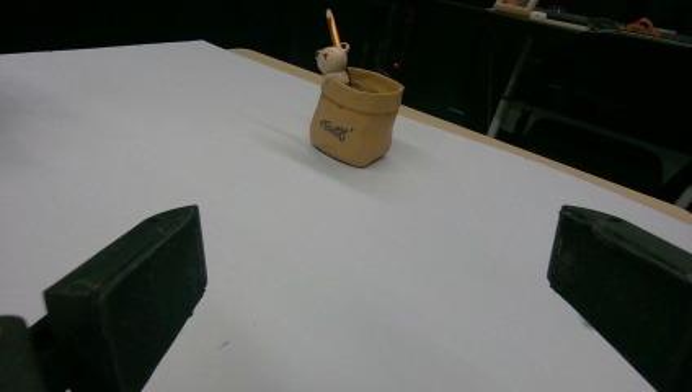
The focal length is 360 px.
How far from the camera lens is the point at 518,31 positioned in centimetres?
97.1

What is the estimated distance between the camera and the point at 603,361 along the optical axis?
206 mm

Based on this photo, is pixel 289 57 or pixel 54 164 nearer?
pixel 54 164

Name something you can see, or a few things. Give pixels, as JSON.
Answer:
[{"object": "stick", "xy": [330, 25]}]

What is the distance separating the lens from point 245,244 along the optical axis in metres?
0.244

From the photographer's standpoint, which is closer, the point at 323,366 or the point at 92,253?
the point at 323,366

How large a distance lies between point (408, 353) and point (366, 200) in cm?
14.4

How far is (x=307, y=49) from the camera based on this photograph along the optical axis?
1663 millimetres

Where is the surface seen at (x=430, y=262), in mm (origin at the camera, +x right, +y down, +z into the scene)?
(61, 48, 257)

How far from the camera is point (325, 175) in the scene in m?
0.333

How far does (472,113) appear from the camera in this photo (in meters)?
2.052

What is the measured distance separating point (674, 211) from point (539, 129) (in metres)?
0.885

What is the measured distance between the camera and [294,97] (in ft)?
1.622

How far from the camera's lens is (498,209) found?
1.075 feet

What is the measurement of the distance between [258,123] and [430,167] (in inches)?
7.85

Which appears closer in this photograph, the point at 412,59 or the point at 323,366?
the point at 323,366

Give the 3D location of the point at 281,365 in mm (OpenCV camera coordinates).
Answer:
(-32, 85, 178)

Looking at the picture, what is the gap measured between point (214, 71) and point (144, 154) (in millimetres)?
262
